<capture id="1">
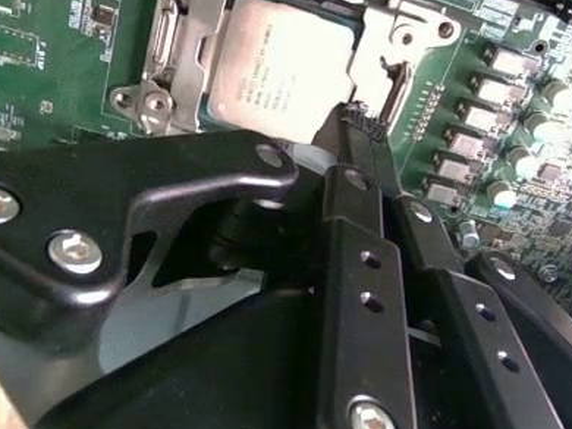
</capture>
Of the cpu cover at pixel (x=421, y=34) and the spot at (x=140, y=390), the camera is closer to the spot at (x=140, y=390).
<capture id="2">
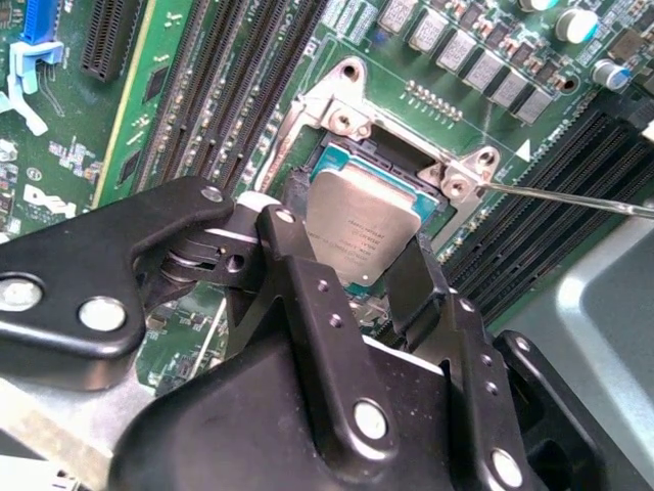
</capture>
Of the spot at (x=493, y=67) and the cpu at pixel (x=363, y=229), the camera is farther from the cpu at pixel (x=363, y=229).
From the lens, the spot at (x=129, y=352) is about 5.9 centimeters away.
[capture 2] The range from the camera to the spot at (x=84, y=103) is 13.3 centimeters.
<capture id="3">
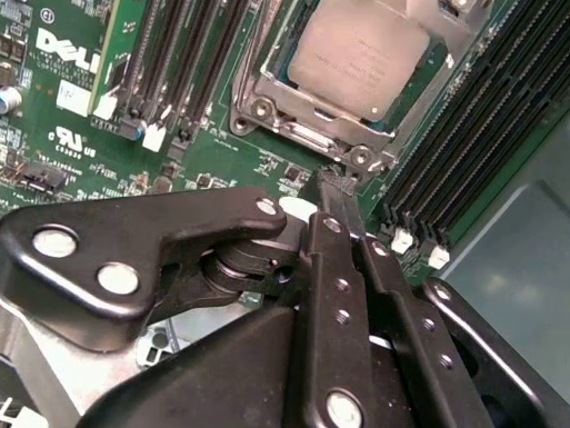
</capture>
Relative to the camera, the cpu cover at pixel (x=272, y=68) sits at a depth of 17.2 centimeters.
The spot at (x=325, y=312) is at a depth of 8.1 centimeters.
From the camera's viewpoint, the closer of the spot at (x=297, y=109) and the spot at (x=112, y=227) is the spot at (x=112, y=227).
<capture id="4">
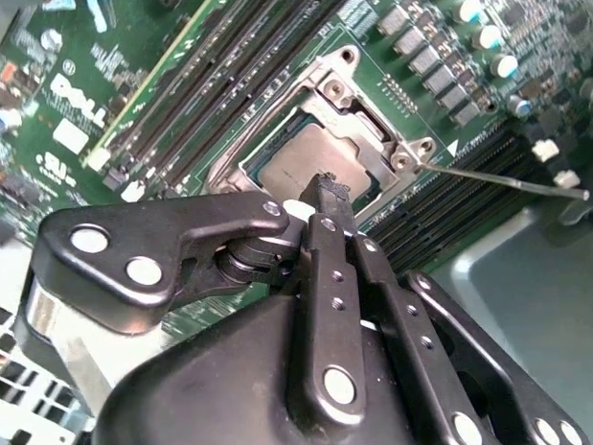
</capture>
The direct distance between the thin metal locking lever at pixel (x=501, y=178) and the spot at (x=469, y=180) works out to 4.5 centimeters.
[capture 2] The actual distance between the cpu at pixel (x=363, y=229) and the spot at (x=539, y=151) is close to 6.7 centimeters.
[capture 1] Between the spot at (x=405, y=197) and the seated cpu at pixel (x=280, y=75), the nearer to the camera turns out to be the spot at (x=405, y=197).
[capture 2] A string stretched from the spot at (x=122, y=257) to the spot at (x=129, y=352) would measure 2.0 centimeters.
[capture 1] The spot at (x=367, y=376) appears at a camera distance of 7.0 centimeters.
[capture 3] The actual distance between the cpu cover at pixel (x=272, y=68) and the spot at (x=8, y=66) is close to 10.6 centimeters.
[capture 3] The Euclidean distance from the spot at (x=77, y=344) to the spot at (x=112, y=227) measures 2.1 centimeters.
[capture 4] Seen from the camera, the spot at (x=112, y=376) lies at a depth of 6.1 centimeters.
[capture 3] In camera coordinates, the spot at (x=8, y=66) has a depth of 17.8 centimeters.
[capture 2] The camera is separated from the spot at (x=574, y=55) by 12.2 centimeters.
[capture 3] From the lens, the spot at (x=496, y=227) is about 19.7 centimeters away.
